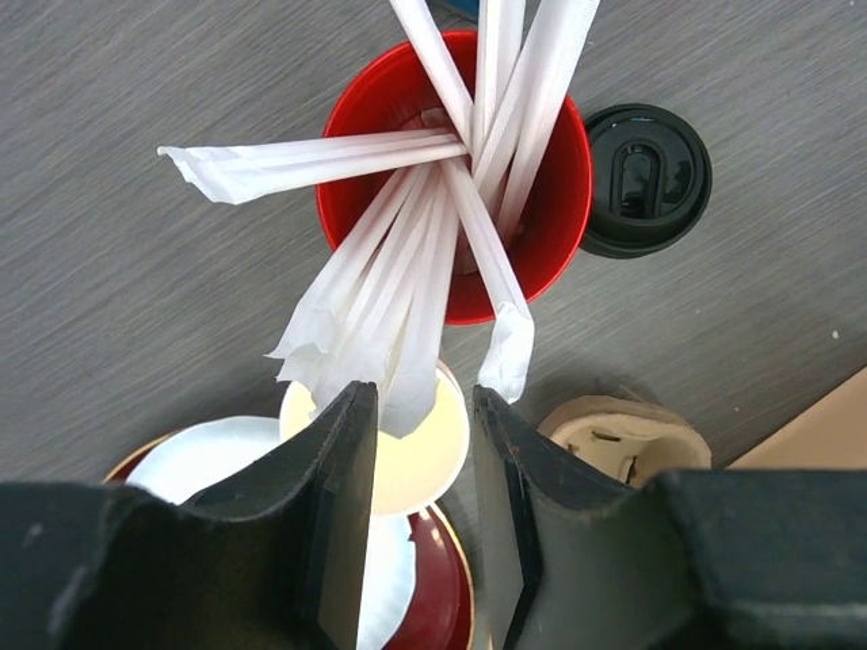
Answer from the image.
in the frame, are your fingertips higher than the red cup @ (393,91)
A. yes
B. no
B
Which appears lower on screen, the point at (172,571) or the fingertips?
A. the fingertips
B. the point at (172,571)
B
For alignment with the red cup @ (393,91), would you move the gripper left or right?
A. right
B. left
B
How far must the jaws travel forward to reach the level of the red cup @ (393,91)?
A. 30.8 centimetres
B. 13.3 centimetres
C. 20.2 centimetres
B
